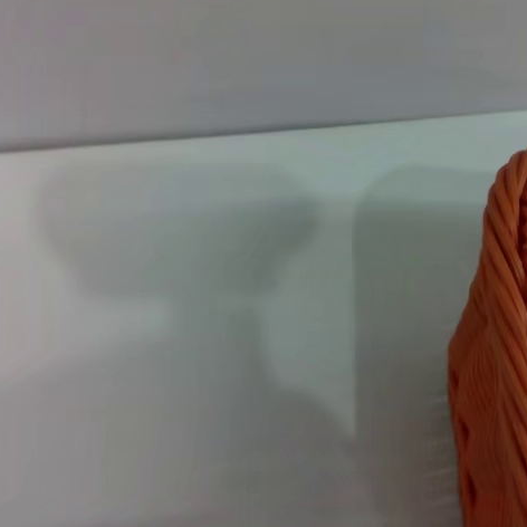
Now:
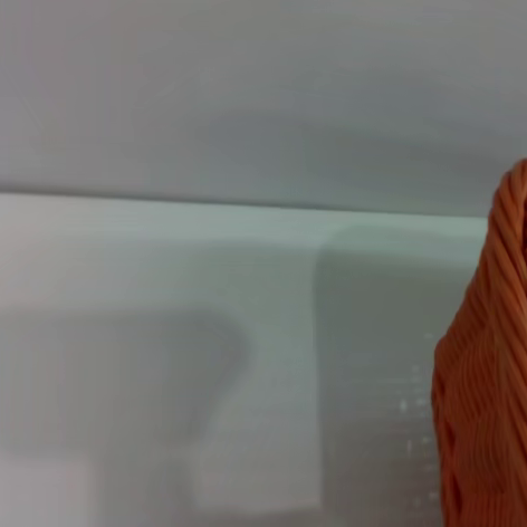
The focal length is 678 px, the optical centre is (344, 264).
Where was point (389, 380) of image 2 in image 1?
[402, 317]
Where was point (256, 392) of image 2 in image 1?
[260, 346]
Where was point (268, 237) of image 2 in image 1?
[262, 170]
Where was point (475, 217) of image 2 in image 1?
[495, 117]
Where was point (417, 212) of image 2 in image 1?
[428, 120]
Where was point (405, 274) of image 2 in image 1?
[417, 195]
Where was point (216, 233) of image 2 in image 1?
[204, 173]
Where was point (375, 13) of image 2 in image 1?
out of view
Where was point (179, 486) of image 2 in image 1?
[187, 452]
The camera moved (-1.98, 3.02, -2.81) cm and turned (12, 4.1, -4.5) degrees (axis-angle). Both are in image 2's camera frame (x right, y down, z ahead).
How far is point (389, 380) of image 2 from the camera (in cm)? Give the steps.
In image 1: (402, 317)
Lens distortion: small
Without the rotation = (402, 317) rotated by (-12, -4.1, 4.5) degrees = (344, 467)
Disparity in y = 467 − 380 = 87 px
Pixels from centre = 467 − 264 = 203 px
Depth = (focal length × move down − pixels from centre × move ahead) / disparity = (678 × 3.02 − 203 × (-2.81)) / 87 = (2047.56 − (-570.43)) / 87 = 2617.99 / 87 = 30.1 cm
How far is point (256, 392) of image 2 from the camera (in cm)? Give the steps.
In image 1: (260, 346)
Lens distortion: small
Without the rotation = (260, 346) rotated by (-12, -4.1, 4.5) degrees = (192, 489)
Disparity in y = 489 − 392 = 97 px
Pixels from centre = 489 − 264 = 225 px
Depth = (focal length × move down − pixels from centre × move ahead) / disparity = (678 × 3.02 − 225 × (-2.81)) / 97 = (2047.56 − (-632.25)) / 97 = 2679.81 / 97 = 27.6 cm
